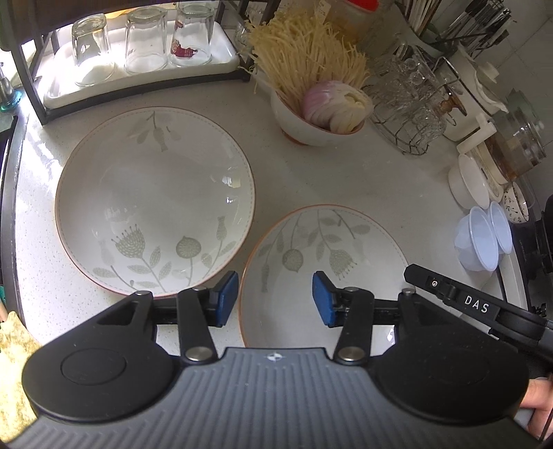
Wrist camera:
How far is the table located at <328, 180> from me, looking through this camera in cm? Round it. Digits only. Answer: 32
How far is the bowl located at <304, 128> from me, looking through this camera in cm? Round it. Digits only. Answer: 25
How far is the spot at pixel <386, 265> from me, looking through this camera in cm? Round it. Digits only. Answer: 27
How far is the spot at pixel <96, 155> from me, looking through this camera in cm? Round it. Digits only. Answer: 20
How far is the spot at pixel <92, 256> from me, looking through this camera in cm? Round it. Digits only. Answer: 18
